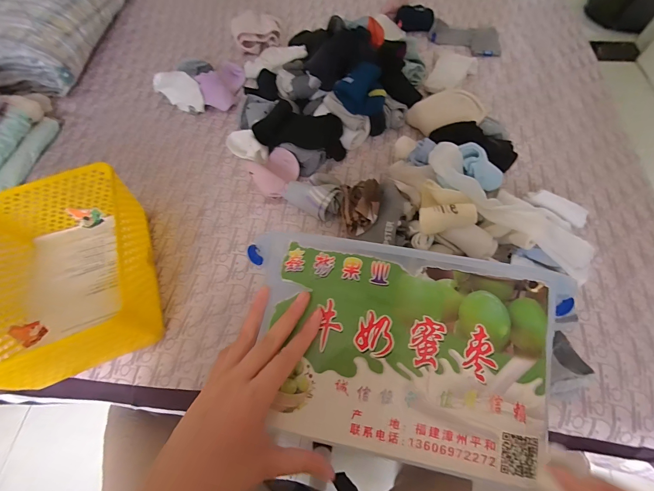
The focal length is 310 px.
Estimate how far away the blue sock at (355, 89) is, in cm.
56.8
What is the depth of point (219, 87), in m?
0.66
